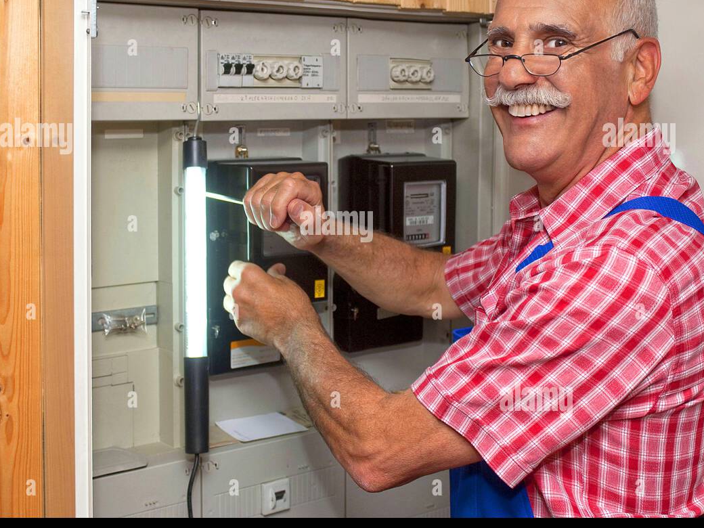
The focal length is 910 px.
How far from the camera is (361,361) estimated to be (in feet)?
8.87

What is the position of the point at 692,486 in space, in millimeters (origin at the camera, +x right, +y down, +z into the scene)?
(590, 385, 1594)

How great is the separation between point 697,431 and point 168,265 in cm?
132

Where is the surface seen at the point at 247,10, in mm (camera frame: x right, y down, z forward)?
(-258, -625, 2237)

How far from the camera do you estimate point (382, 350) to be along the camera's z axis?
2750 mm

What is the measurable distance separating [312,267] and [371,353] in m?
0.42

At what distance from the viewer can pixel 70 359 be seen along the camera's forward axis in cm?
165

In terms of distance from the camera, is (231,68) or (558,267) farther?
(231,68)

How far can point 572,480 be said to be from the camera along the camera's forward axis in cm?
155

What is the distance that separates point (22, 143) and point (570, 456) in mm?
1253

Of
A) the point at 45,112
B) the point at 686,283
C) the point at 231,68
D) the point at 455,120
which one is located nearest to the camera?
the point at 686,283

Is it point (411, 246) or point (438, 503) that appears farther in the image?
point (438, 503)

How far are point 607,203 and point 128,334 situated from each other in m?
1.29

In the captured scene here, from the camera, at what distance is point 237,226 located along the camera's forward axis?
7.51ft

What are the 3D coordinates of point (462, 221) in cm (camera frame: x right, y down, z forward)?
(34, -13, 280)

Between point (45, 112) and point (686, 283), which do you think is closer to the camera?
point (686, 283)

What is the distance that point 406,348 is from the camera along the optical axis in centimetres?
280

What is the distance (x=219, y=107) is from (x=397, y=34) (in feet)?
2.00

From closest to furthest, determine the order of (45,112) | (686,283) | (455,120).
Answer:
(686,283), (45,112), (455,120)

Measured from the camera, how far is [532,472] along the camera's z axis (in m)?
1.57

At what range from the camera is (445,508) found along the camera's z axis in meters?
2.87

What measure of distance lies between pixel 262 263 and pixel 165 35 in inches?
23.5

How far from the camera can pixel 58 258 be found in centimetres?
175
